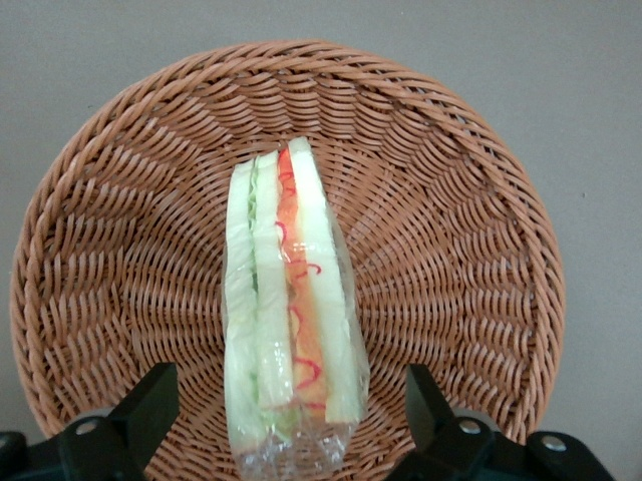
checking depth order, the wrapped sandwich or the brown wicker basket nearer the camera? wrapped sandwich
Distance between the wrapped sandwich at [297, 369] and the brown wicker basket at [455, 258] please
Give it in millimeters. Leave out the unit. 147
